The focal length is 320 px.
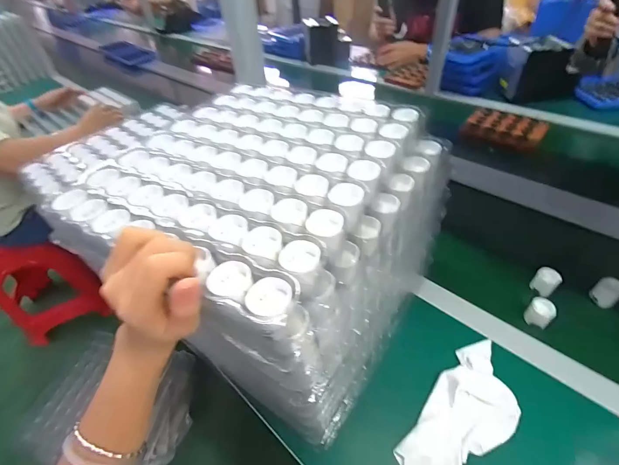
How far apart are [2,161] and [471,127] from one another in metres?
1.27

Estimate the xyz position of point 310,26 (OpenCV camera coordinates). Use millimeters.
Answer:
(3, -819, 1270)

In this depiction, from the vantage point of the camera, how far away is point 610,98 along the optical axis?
894 mm

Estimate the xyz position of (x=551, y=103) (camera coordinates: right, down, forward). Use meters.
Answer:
(0.712, -0.378, 0.941)

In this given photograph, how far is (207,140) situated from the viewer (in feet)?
1.25

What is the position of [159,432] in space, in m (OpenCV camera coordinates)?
(-0.443, 0.591, 0.949)

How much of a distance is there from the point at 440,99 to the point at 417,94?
84 millimetres

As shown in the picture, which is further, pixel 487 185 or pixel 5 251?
pixel 5 251

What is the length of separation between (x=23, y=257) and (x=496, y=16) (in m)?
1.93

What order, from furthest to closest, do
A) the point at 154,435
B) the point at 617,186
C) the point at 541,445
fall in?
the point at 617,186 > the point at 154,435 > the point at 541,445

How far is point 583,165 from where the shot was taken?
3.736 ft

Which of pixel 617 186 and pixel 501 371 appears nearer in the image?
pixel 501 371

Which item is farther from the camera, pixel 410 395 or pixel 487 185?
pixel 487 185

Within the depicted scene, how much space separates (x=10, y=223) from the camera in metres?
1.03

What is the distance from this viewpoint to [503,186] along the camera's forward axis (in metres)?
0.73

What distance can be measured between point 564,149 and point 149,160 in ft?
5.05

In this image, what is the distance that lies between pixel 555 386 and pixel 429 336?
15.3 centimetres

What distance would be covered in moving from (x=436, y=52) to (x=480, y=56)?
0.14 metres

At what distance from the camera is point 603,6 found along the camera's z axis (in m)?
0.85

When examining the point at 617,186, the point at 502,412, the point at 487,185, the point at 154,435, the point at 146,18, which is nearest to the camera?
the point at 502,412

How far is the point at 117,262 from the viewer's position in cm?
21.9

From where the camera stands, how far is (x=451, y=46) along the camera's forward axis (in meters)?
1.09

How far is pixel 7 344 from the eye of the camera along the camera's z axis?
1259mm
